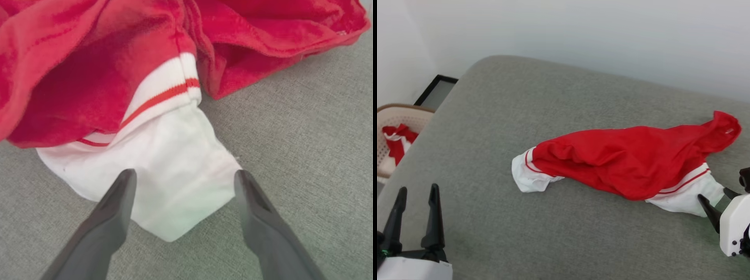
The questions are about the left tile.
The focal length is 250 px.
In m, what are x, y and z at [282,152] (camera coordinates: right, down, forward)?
(0.061, 0.008, 0.161)

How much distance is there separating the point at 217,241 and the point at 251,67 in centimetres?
11.9

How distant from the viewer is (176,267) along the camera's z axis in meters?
0.14

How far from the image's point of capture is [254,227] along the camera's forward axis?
0.08m

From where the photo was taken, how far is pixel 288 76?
0.19 m

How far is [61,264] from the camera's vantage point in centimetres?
6.5

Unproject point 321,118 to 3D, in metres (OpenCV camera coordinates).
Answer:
(0.093, -0.015, 0.173)

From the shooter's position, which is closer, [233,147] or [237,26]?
[237,26]

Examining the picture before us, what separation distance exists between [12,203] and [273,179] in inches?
6.56

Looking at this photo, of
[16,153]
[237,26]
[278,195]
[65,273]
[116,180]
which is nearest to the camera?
[65,273]

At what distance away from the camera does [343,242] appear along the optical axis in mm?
140

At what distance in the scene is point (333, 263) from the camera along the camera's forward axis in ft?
0.45

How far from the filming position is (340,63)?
0.20 meters

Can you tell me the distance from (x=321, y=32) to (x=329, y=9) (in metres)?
0.02

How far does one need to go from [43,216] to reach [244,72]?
0.541ft

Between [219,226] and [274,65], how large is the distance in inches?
4.68

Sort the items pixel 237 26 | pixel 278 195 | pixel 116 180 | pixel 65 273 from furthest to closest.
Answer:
1. pixel 278 195
2. pixel 237 26
3. pixel 116 180
4. pixel 65 273

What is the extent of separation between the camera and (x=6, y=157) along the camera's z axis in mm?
171

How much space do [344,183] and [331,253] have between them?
0.04 m

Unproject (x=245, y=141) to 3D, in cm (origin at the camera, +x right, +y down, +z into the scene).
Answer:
(3.9, 0.1, 16.5)

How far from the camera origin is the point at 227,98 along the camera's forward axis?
0.18m

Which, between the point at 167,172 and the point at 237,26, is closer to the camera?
the point at 167,172

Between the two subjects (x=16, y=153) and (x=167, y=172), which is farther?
(x=16, y=153)
